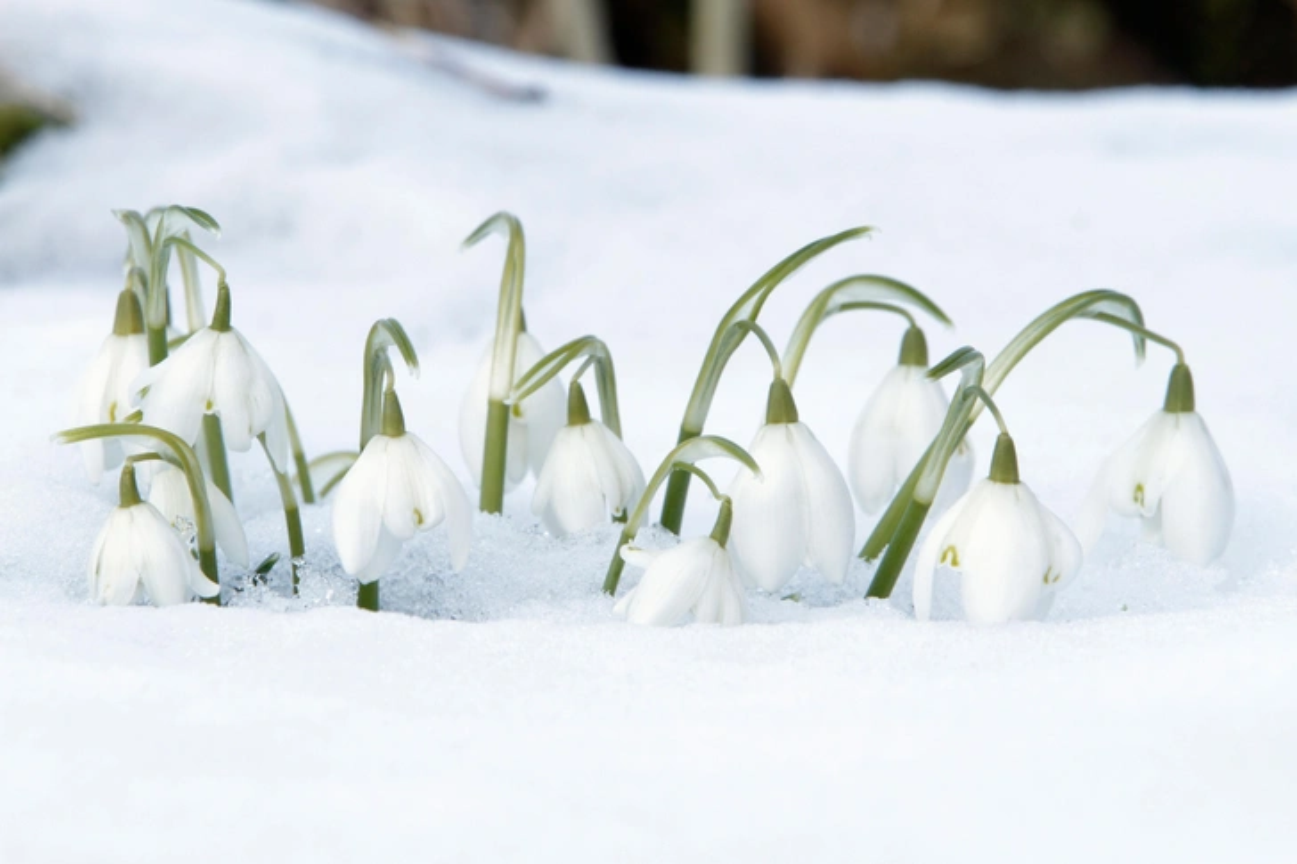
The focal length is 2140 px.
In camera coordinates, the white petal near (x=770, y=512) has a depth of thirty-one centimetres.
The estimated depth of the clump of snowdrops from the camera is thirty-three centimetres.
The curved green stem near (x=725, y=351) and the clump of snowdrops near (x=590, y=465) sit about three centimetres from each other.
